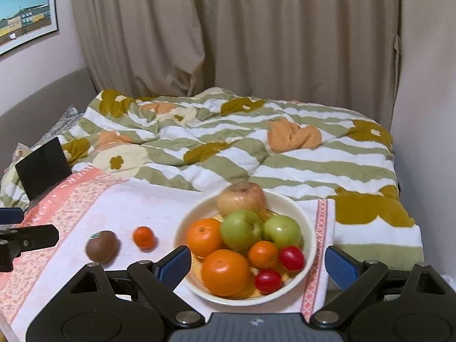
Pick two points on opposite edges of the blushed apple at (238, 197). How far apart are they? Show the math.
True size ≈ 7.3 cm
Edges: (216, 199), (265, 196)
Apparent size = √((265 − 216)² + (199 − 196)²) = 49 px
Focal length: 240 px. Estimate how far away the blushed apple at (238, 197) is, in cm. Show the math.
Distance = focal length × true size ÷ apparent size = 240 × 7.3 ÷ 49 = 35.8 cm
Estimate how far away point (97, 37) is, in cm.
116.6
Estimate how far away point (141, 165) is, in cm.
85.5
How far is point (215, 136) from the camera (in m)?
0.978
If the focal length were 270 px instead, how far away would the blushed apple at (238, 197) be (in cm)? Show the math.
Distance = focal length × true size ÷ apparent size = 270 × 7.3 ÷ 49 = 40.2 cm
